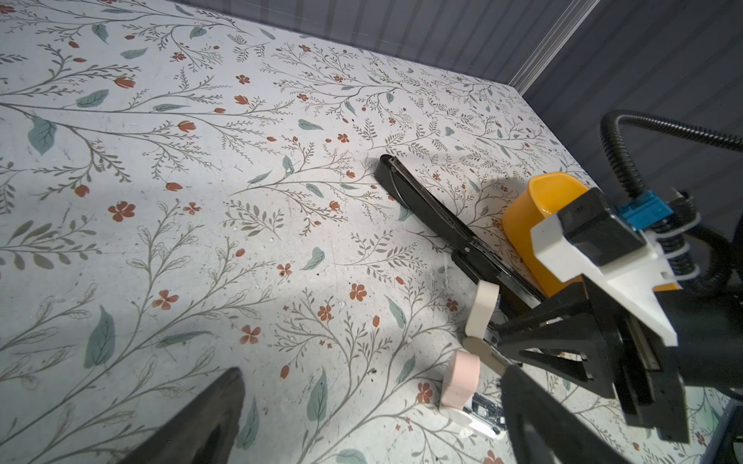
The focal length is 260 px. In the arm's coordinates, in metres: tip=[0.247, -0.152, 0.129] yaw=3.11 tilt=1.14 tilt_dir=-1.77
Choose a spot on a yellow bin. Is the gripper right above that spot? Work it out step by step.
Yellow bin: pixel (553, 189)
Spot straight below the gripper: (311, 411)
Offset right in the image ~ 0.326 m
Offset up in the image ~ 0.270 m
Image right, in the arm's axes = (cos(yaw), sin(yaw)) = (cos(3.11), sin(3.11)) = (-1.000, 0.032)
Image up, in the arm's axes = (-sin(yaw), cos(yaw)) = (-0.032, -1.000)
Move = offset right * image right + offset up * image up = 0.326 * (-1.000, 0.032) + 0.270 * (-0.032, -1.000) = (-0.335, -0.260) m
New position = tip + move = (0.247, -0.152) + (-0.335, -0.260) = (-0.088, -0.412) m
Distance to move = sqrt((-0.335)**2 + (-0.260)**2) = 0.424 m
Lined up (within 0.02 m)? 0.424 >= 0.02, so no
